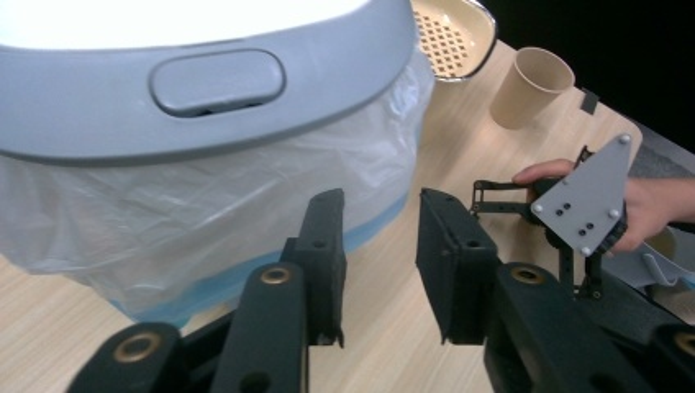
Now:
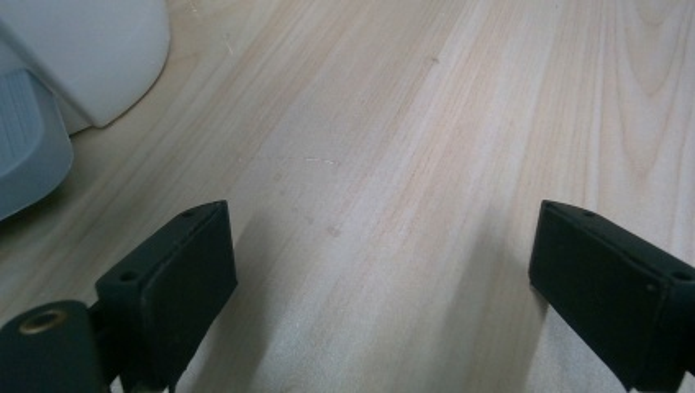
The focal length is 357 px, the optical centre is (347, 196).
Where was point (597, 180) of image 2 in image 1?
hidden
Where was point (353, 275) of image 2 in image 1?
[375, 339]
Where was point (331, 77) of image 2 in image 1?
[383, 258]
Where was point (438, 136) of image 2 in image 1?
[415, 295]
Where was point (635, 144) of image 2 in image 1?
hidden
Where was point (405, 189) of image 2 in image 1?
[398, 313]
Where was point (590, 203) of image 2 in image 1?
hidden
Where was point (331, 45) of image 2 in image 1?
[386, 241]
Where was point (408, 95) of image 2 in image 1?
[409, 274]
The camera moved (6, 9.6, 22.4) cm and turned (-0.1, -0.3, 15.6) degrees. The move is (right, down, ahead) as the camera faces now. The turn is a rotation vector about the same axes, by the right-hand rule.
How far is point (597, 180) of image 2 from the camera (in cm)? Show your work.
Same point in image 1: hidden, so can't triangulate
Depth ≈ 11.7 cm
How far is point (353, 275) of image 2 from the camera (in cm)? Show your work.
Same point in image 1: (375, 339)
Lens distortion: small
Corrected for the turn = (375, 339) rotated by (0.1, 0.3, -15.6) degrees = (414, 325)
Disparity in x = 414 - 353 = 61 px
Pixels from centre = 414 - 347 = 67 px
Depth = (focal length × move right - pixels from centre × move ahead) / disparity = (357 × 6 - 67 × 22.4) / 61 = (2142 - 1500.8) / 61 = 641.2 / 61 = 10.5 cm
